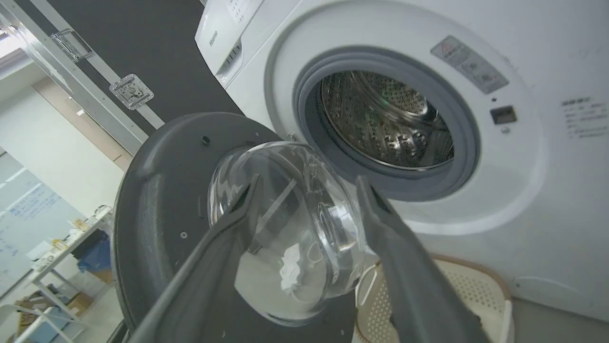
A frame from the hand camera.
Is the spot at pixel column 255, row 71 nearer to the camera than the spot at pixel column 433, row 32, or the other way round? Tell me briefly.
=> The spot at pixel column 433, row 32, it seems.
Is the camera more than 10 cm away from the spot at pixel column 379, row 48?
=> Yes.
the depth at the spot at pixel column 426, row 38? Tell me briefly.
=> Around 25.9 cm.
Need depth of the spot at pixel column 545, row 172 from the camera. Answer in a sentence.
=> I'd say 27.7 cm.
